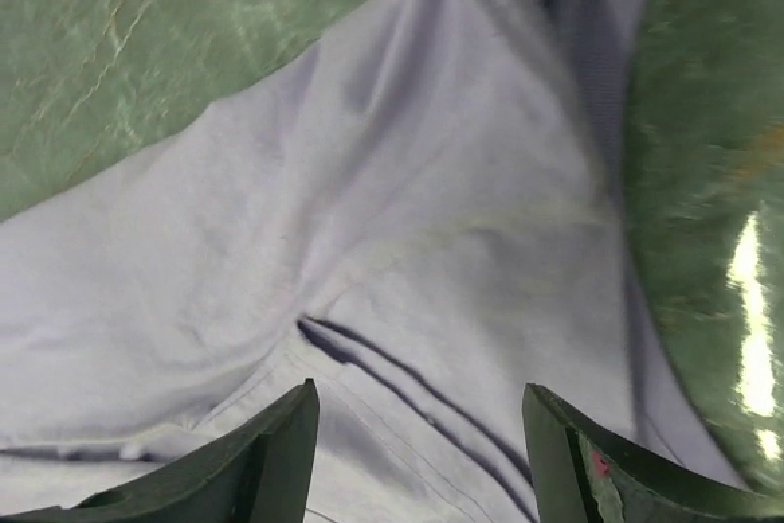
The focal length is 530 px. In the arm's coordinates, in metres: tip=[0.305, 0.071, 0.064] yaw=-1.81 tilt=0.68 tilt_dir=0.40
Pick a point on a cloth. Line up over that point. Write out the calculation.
Cloth: at (385, 225)
Going straight down, the gripper lands at: (482, 338)
Offset right in the image ~ -0.036 m
Offset up in the image ~ 0.041 m
Image right, in the arm's axes = (cos(yaw), sin(yaw)) = (cos(-1.81), sin(-1.81)) = (-0.237, -0.972)
Image up, in the arm's axes = (-sin(yaw), cos(yaw)) = (0.972, -0.237)
Move = offset right * image right + offset up * image up = -0.036 * (-0.237, -0.972) + 0.041 * (0.972, -0.237) = (0.048, 0.025) m
New position = tip + move = (0.305, 0.071) + (0.048, 0.025) = (0.353, 0.096) m
Distance to move = sqrt(0.048**2 + 0.025**2) = 0.054 m
Lined up to begin with (within 0.02 m)? 0.054 >= 0.02, so no
